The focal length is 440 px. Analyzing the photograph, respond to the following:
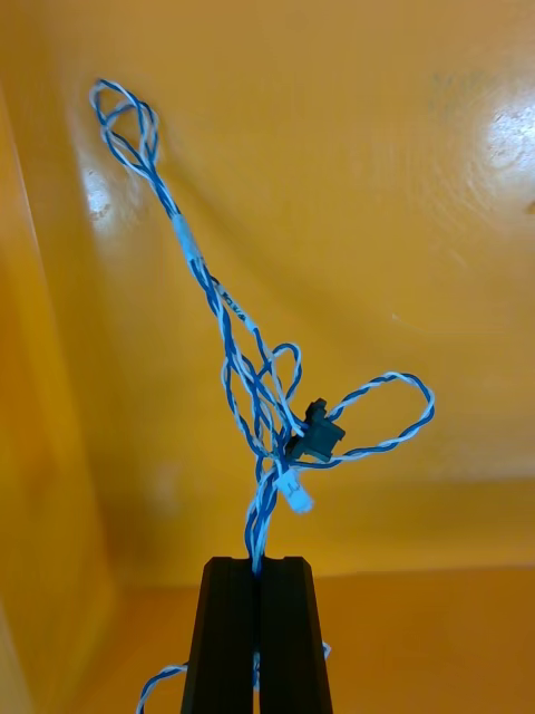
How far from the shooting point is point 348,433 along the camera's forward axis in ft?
0.616

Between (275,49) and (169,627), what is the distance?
23.6 cm

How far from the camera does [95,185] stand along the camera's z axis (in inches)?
6.50

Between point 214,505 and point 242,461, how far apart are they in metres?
0.026

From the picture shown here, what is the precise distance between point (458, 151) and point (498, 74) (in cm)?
2.7

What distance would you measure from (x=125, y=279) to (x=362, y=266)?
0.305ft

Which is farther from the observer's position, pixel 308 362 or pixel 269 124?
pixel 308 362

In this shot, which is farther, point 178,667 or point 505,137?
point 178,667

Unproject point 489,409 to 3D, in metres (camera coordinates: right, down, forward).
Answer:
(0.097, 0.022, 0.183)

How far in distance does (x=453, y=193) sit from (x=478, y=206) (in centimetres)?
1.1

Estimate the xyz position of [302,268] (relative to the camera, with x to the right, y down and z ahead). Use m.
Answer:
(0.017, -0.034, 0.170)

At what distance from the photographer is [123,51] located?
0.503ft

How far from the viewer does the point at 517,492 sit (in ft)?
0.633

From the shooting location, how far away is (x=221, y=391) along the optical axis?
0.185 meters

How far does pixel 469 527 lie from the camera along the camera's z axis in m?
0.198

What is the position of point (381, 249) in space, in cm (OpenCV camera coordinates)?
(4.7, -4.1, 16.7)

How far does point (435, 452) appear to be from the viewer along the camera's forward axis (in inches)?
7.44

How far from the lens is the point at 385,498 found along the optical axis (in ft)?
0.642

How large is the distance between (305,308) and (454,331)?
6.0 centimetres

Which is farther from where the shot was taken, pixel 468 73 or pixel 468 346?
pixel 468 346

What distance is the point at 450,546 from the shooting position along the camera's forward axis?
0.202 m
